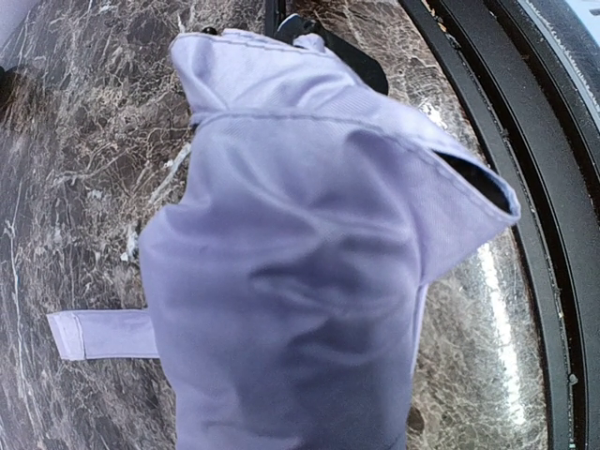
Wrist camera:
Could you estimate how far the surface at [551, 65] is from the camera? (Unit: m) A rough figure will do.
0.10 m
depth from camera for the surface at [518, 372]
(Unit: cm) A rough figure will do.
9 cm
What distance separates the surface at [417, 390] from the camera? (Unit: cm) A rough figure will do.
10 cm
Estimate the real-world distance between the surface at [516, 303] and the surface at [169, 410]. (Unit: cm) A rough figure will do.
12 cm
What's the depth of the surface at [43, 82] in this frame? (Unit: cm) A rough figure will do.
22 cm
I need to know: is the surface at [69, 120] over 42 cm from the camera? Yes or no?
no
